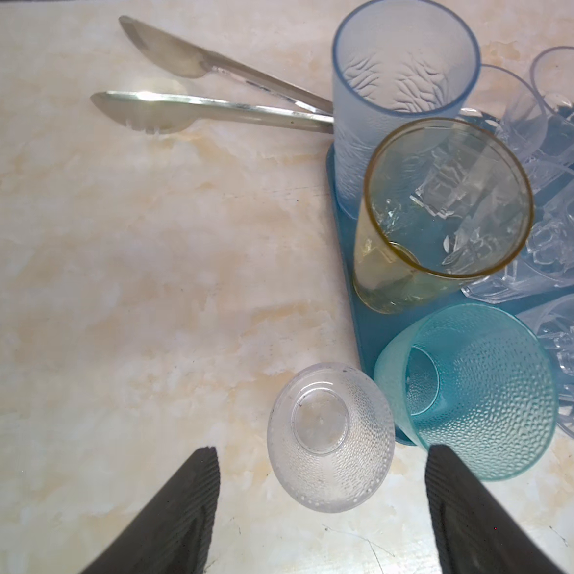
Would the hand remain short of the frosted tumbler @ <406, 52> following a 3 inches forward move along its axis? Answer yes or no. yes
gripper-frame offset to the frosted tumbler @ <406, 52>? Move 5.9 centimeters to the right, 11.7 centimeters up and 19.8 centimeters forward.
